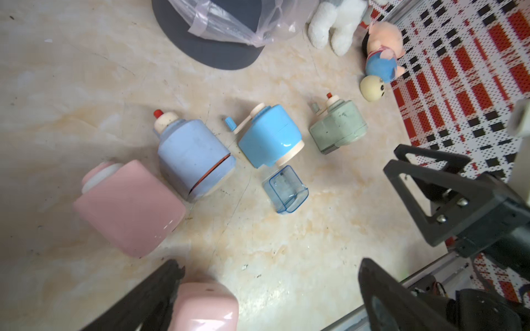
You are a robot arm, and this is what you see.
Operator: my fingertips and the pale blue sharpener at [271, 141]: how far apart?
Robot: 16.4 centimeters
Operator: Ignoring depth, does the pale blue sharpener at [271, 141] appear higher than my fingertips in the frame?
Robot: yes
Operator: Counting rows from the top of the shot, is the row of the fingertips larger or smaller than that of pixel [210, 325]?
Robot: smaller
